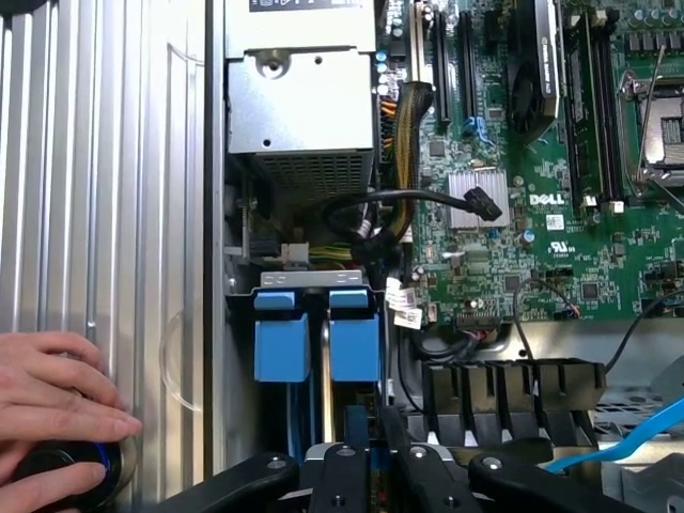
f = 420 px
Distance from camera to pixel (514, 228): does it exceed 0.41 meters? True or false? False
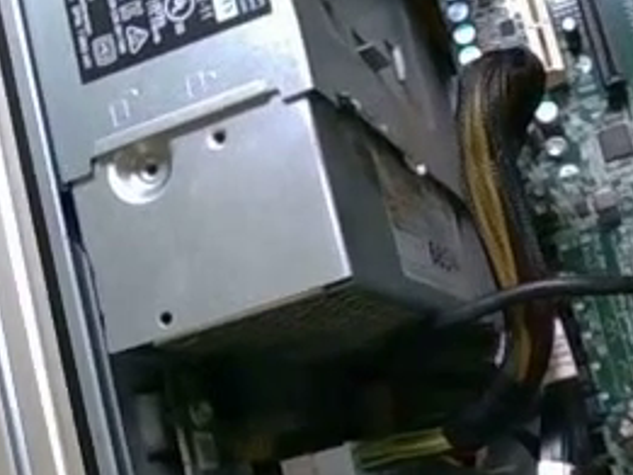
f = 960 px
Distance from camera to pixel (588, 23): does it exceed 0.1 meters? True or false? True
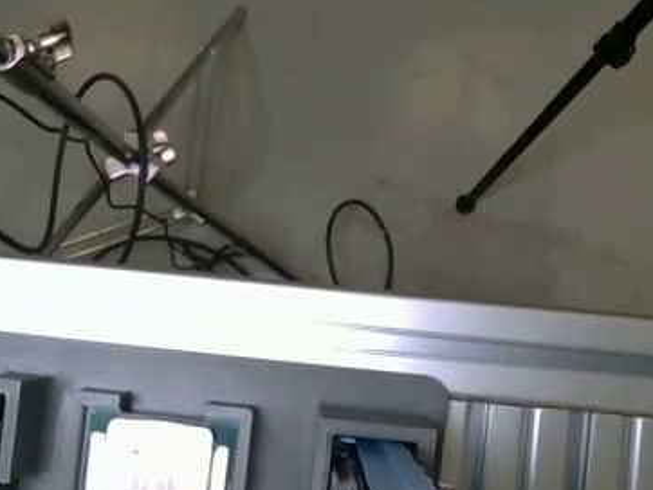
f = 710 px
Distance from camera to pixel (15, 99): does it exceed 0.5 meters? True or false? True
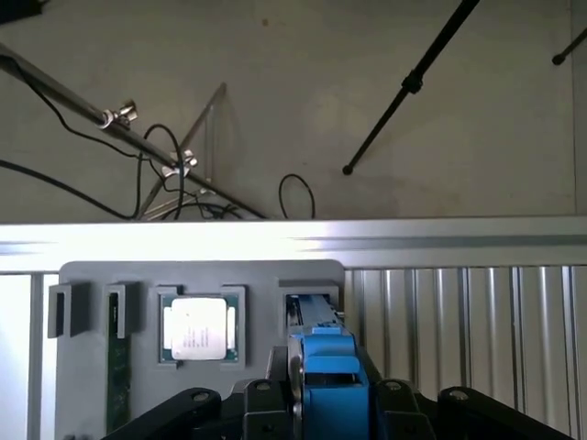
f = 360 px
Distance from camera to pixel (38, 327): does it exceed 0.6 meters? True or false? False
